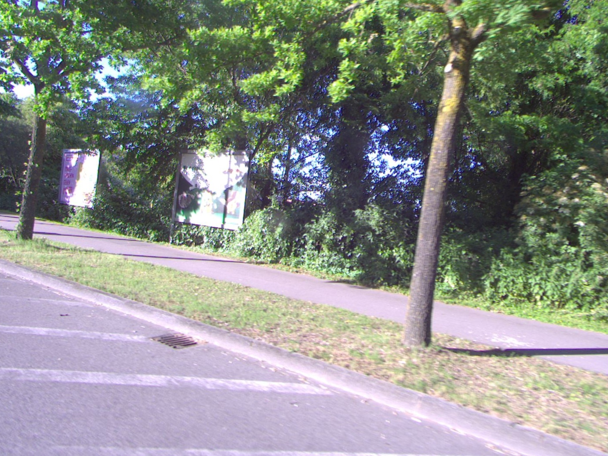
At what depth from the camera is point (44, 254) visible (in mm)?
9836

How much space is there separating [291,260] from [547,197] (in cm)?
694

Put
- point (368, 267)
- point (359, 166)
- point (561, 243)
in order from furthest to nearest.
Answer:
point (359, 166), point (368, 267), point (561, 243)

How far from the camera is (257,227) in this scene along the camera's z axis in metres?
13.8

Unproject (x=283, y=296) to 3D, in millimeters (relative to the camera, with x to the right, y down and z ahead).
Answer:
(-387, 1245, 8147)

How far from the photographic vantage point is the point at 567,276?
8949 mm

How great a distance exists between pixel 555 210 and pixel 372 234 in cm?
422

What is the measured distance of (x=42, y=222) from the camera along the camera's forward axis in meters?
18.9

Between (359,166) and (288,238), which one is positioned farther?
(359,166)

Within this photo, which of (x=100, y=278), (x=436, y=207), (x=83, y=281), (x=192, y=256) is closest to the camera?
(x=436, y=207)

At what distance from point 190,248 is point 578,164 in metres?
11.6

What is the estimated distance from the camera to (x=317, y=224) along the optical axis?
12.3m

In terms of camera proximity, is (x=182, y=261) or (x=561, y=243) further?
(x=182, y=261)

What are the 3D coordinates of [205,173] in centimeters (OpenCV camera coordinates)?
(-383, -206, 1707)

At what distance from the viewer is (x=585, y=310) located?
8.51 metres

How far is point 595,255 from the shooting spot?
8955 millimetres

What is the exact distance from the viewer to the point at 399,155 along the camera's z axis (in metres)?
24.4

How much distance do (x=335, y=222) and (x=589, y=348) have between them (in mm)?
6602

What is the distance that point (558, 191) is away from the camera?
981 cm

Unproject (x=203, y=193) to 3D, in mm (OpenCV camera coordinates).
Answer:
(-3896, -1306, 17003)

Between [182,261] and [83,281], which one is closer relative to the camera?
[83,281]

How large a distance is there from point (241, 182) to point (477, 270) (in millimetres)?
9172

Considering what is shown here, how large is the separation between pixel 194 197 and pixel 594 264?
13.7 m
